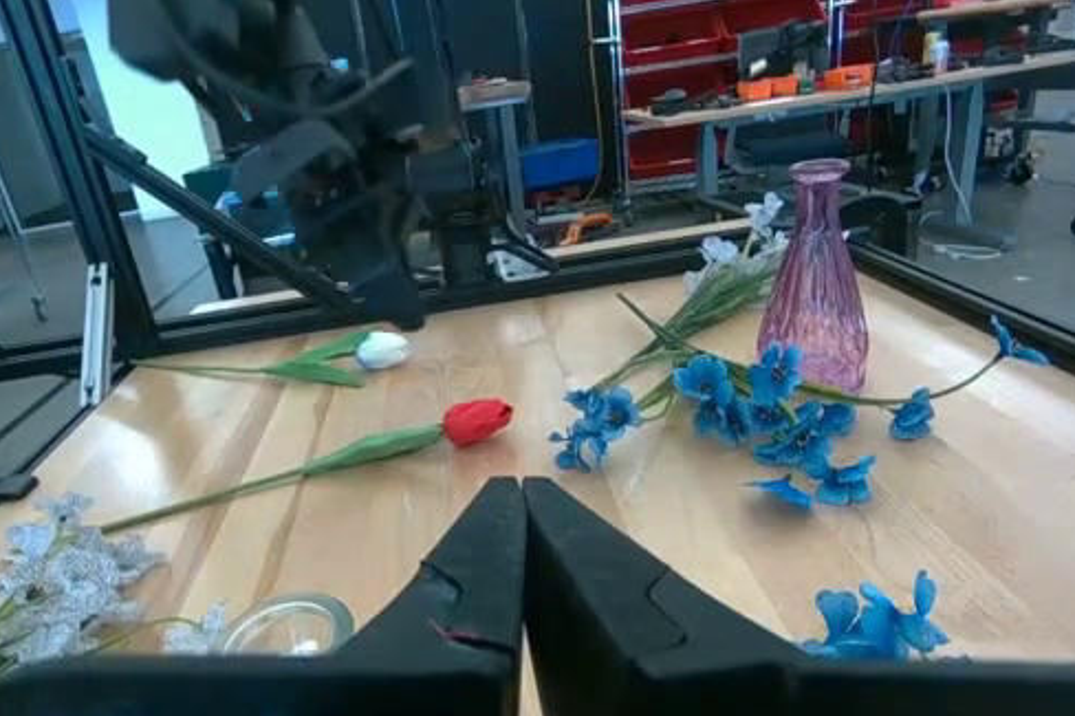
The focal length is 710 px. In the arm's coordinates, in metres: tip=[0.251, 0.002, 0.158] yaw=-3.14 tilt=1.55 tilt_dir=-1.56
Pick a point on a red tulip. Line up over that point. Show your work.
Red tulip: pixel (481, 417)
Going straight down, the gripper lands: below the picture
Gap right in the picture ≈ -0.022 m
Gap up in the picture ≈ 0.331 m
Picture right, in the arm's axes = (cos(yaw), sin(yaw)) = (cos(-3.14), sin(-3.14)) = (-1.000, -0.002)
Picture up, in the arm's axes = (-sin(yaw), cos(yaw)) = (0.002, -1.000)
Move = gap right × picture right + gap up × picture up = -0.022 × (-1.000, -0.002) + 0.331 × (0.002, -1.000) = (0.023, -0.331) m
Goal = tip + move = (0.251, 0.002) + (0.023, -0.331) = (0.274, -0.329) m
Distance to move = √(0.023² + (-0.331)²) = 0.332 m
Already lined up (within 0.02 m)? 0.332 ≥ 0.02, so no
